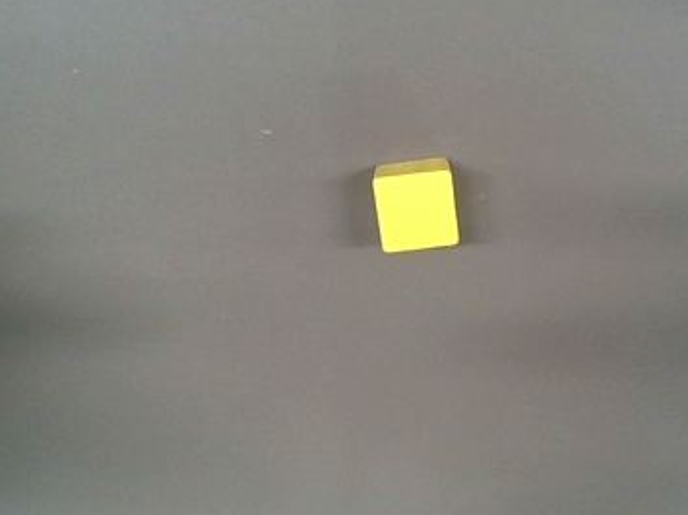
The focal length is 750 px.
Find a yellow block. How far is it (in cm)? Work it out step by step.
Pixel: (413, 192)
Edges: (410, 161), (420, 247)
Size in the image = √((420 - 410)² + (247 - 161)²) = 87 px
True size ≈ 5.7 cm
Distance from the camera = focal length · true size / size in the image = 750 · 5.7 / 87 = 49.1 cm
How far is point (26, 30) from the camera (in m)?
0.49
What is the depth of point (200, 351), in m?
0.56
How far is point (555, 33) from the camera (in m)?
0.48
